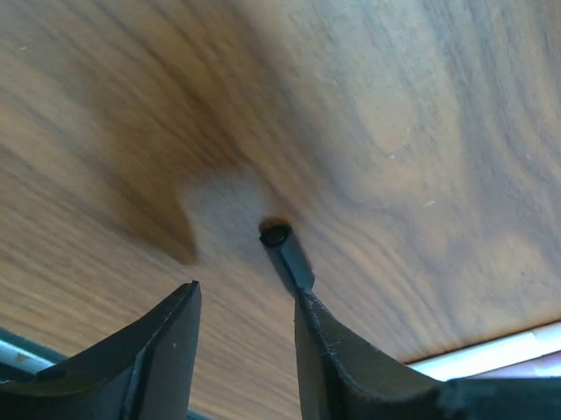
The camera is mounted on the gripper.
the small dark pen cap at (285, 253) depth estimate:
148 mm
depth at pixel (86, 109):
111 mm
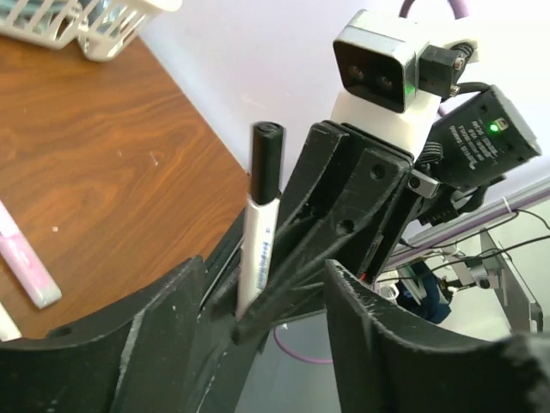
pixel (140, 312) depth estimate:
84 mm
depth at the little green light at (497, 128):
206 mm
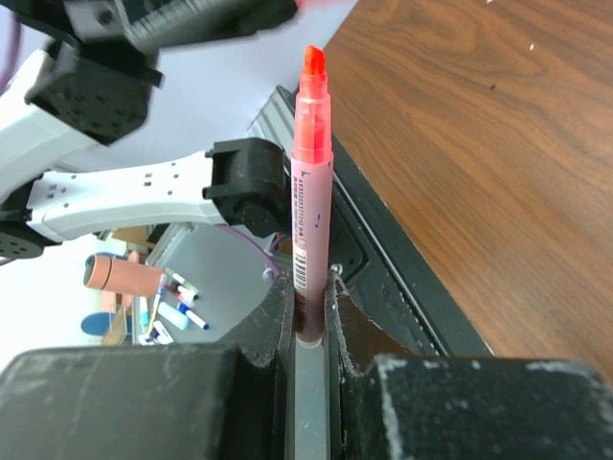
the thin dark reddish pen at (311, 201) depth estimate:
103 mm
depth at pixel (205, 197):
361 mm
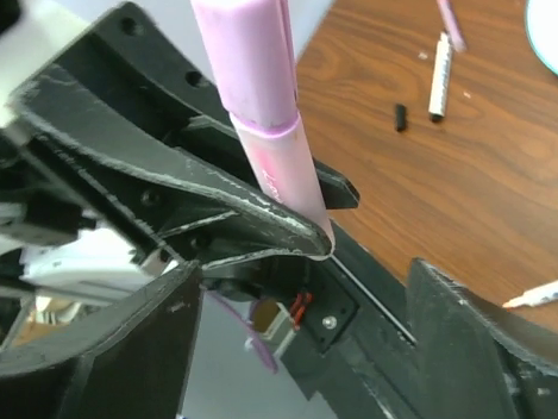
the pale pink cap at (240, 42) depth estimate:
110 mm
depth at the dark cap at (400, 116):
518 mm
